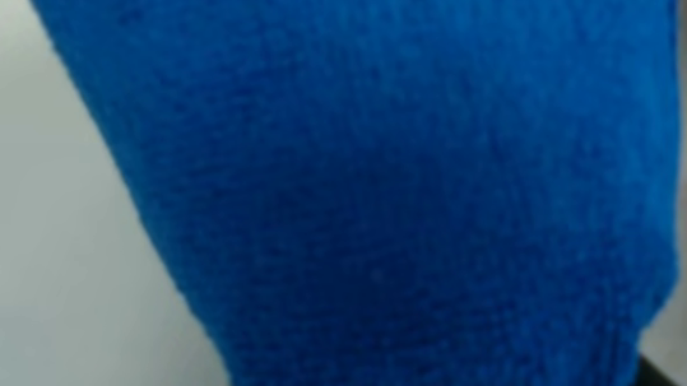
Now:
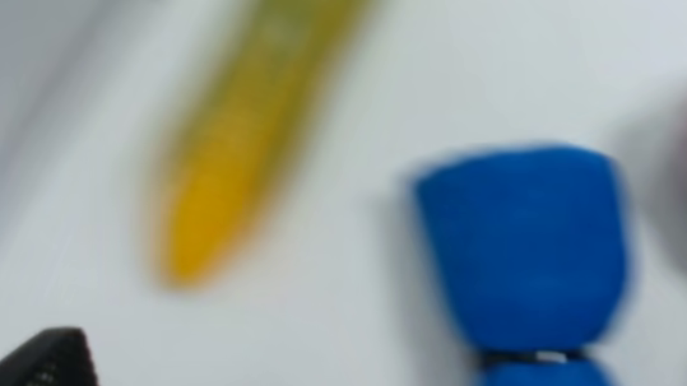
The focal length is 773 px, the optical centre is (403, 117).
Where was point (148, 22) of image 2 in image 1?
out of view
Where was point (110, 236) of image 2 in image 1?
out of view
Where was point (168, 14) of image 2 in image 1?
out of view
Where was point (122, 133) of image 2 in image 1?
out of view
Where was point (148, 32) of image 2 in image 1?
out of view
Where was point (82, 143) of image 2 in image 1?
out of view
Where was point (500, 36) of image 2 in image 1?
out of view
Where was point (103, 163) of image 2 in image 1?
out of view
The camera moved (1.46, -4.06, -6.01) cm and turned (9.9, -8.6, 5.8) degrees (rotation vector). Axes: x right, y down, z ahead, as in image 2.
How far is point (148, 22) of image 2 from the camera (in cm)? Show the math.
Match in image 1: out of view, so can't triangulate
Depth ≈ 38.5 cm
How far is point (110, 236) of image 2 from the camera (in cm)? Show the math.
Match in image 1: out of view, so can't triangulate
Depth ≈ 33.5 cm
